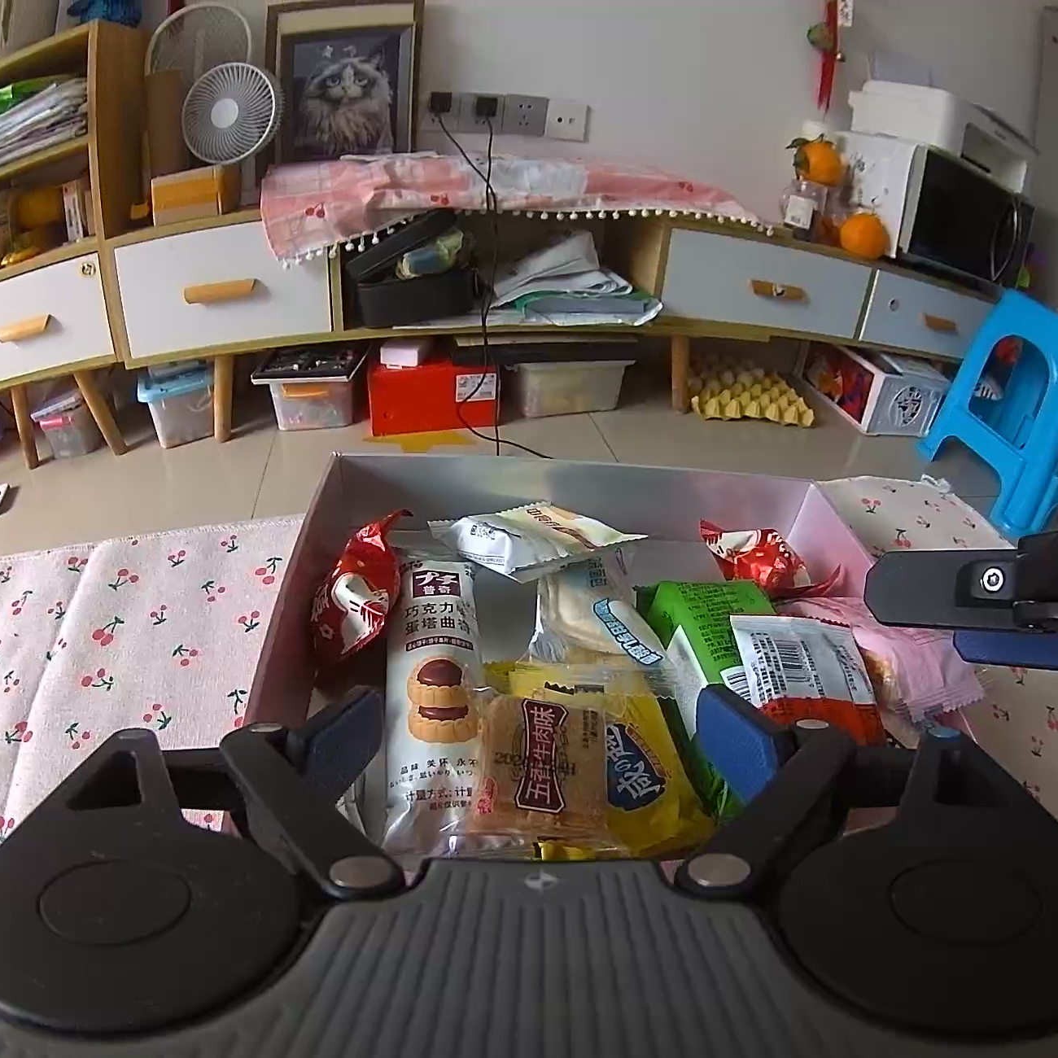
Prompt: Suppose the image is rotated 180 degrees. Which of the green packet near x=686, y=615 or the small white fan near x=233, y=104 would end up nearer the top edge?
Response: the green packet

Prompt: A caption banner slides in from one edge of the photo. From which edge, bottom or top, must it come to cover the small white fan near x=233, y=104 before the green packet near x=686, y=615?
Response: top

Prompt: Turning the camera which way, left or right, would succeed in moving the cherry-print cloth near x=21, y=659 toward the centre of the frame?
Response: left

